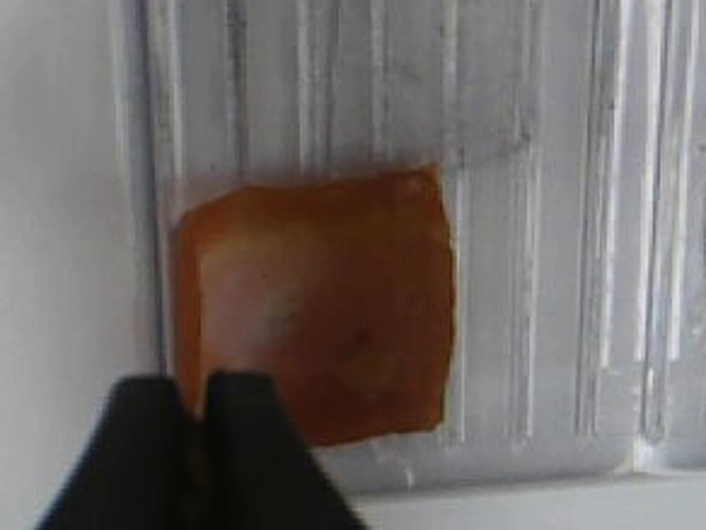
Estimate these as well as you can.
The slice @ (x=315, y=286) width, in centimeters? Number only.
4.2
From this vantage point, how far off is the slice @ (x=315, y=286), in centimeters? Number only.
17.9
